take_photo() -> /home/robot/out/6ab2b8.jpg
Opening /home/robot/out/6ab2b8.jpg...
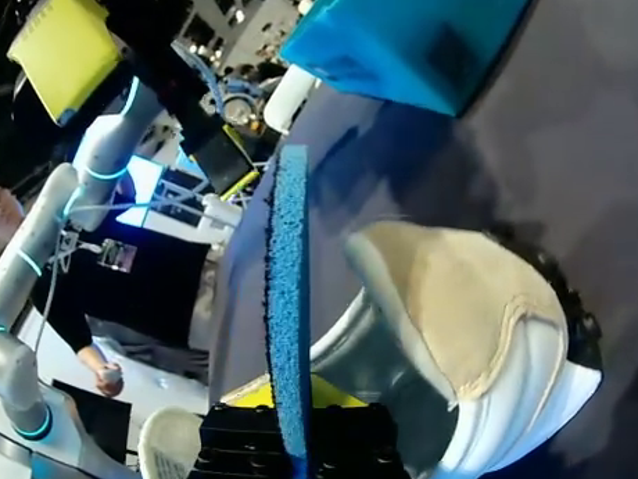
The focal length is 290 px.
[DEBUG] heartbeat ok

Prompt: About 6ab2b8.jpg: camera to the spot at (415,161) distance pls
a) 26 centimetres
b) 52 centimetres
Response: a

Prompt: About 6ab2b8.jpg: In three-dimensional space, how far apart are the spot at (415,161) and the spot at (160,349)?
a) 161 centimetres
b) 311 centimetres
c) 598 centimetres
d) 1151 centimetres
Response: b

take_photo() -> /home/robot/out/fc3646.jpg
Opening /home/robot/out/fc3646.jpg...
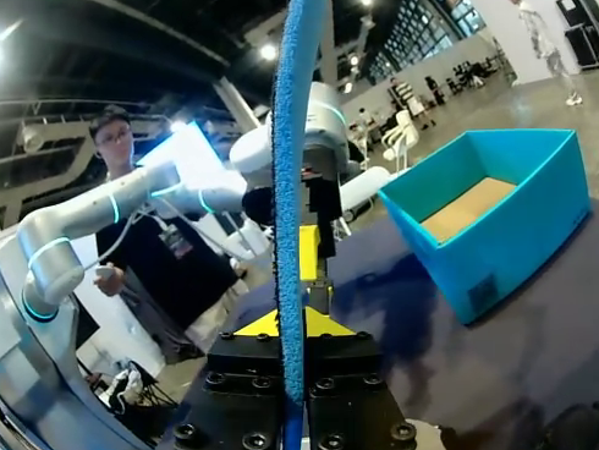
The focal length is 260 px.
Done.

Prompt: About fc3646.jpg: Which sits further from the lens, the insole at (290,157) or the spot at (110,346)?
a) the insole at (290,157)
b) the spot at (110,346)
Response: b

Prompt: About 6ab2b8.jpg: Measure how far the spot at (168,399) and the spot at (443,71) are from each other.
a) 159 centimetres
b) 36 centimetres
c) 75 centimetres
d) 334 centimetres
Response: d

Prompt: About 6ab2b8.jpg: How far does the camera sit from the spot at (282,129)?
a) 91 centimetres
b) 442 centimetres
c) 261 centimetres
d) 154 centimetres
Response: d

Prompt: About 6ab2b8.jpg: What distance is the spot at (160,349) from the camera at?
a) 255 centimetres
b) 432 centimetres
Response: a

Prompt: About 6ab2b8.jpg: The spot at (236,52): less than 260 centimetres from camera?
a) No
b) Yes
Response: a

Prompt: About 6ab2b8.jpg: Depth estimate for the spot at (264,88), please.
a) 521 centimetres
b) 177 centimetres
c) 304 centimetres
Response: c

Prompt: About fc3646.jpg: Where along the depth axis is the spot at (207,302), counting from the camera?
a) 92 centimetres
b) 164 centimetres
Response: a

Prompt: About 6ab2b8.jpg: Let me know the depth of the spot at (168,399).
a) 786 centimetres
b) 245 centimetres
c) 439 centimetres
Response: b

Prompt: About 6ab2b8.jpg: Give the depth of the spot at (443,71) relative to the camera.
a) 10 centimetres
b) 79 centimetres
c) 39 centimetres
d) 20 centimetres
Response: d

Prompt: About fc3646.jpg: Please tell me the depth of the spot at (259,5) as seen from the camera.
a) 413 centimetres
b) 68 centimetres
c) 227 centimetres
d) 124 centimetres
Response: a

